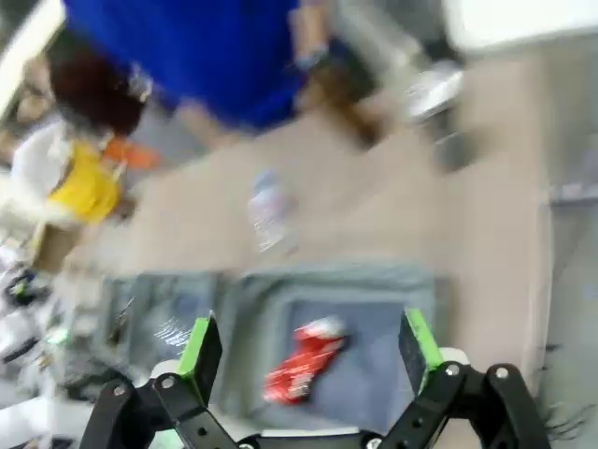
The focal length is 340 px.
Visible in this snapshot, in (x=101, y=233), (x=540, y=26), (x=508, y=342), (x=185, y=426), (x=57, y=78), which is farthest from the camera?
(x=101, y=233)

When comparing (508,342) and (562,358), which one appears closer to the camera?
(562,358)

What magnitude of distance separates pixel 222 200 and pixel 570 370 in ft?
2.333

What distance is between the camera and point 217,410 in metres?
0.423

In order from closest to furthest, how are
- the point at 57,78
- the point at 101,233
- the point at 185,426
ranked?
1. the point at 185,426
2. the point at 57,78
3. the point at 101,233

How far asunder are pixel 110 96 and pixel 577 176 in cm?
219.3

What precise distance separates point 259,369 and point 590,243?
48.2cm

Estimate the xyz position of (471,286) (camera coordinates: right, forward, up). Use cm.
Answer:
(19.7, 35.0, -6.4)

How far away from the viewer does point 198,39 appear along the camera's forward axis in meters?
0.535

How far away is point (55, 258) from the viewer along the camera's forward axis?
83.29 inches

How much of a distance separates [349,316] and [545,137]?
348 millimetres

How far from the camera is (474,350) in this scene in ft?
1.058

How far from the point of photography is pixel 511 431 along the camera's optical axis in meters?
0.069

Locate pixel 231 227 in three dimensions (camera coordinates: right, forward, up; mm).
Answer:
(-142, 694, 6)

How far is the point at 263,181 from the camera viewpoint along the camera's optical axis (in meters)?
0.615

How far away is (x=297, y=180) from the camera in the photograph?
0.607 meters

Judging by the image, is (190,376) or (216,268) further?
(216,268)

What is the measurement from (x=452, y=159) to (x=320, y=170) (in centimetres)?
24.6

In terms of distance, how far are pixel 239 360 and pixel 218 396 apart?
0.223 feet

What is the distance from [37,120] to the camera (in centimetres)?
204.8

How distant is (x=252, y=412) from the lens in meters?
0.460

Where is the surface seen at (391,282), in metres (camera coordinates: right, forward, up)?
(0.101, 0.357, -0.057)
